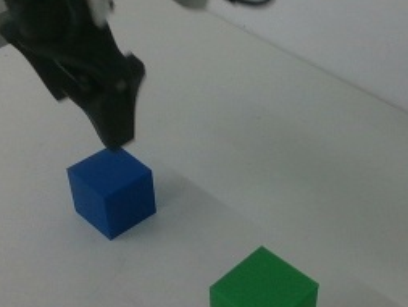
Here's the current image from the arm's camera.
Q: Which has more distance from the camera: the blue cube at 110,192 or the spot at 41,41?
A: The blue cube at 110,192
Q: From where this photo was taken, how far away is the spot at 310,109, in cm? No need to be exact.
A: About 77 cm
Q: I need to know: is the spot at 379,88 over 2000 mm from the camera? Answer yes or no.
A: No
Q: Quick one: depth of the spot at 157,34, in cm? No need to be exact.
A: About 88 cm
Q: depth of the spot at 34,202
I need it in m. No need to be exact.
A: About 0.66 m
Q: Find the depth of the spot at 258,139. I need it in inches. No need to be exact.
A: About 29 in
